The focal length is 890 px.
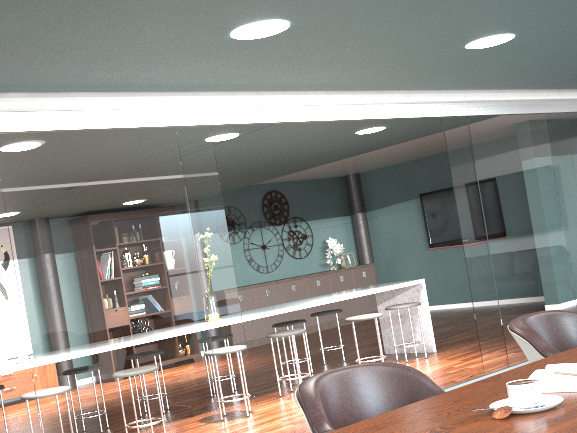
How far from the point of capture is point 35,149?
4102 mm

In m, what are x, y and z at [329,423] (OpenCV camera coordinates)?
(0.10, 0.53, 2.25)

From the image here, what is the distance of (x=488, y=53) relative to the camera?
16.6 ft

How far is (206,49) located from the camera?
3.82 m

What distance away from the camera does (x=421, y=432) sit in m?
1.78

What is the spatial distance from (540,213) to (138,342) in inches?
146

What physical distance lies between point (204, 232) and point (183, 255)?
20cm

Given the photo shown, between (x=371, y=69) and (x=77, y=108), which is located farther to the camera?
(x=371, y=69)

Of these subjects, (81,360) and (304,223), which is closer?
(81,360)

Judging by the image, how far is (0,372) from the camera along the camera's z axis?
150 inches

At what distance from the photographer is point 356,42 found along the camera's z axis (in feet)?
13.8

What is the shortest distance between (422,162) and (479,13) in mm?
9100

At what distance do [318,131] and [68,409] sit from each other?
11.8 feet

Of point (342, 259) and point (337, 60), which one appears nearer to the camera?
point (337, 60)

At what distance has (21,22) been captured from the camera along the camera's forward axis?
299 centimetres

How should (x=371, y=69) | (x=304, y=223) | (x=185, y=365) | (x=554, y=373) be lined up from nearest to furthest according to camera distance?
(x=554, y=373)
(x=185, y=365)
(x=371, y=69)
(x=304, y=223)

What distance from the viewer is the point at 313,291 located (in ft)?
41.6

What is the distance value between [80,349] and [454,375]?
3629 mm

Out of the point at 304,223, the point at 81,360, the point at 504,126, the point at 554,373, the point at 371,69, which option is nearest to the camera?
the point at 554,373

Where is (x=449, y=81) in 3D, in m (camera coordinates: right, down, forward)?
(1.01, -0.85, 5.76)

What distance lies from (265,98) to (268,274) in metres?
7.84

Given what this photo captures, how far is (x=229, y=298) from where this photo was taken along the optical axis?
4758 millimetres

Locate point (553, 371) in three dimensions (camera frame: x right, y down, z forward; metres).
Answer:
(0.61, 0.36, 2.08)
